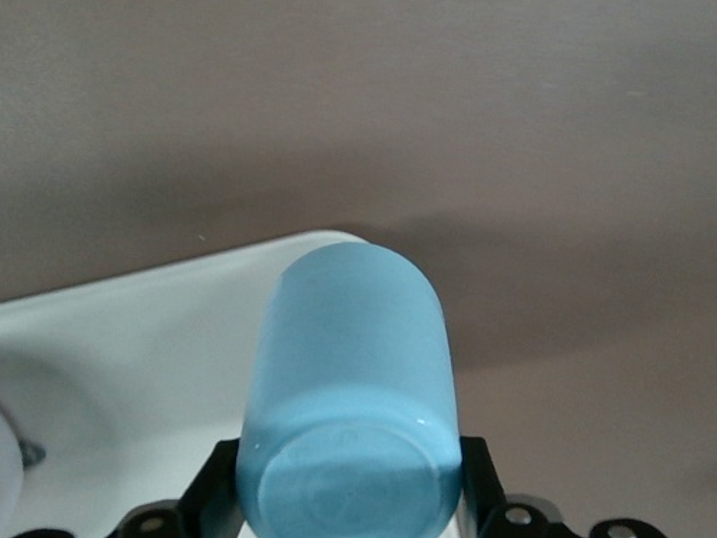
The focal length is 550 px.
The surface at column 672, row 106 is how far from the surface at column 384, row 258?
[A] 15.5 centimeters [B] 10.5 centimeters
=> A
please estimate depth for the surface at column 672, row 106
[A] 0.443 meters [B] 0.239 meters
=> B
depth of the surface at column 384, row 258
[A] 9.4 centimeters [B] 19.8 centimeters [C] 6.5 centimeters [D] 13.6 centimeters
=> B
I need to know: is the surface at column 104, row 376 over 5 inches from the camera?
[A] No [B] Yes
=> B
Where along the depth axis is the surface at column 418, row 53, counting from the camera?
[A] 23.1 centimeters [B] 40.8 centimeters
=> A
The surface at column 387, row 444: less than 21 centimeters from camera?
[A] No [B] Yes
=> B
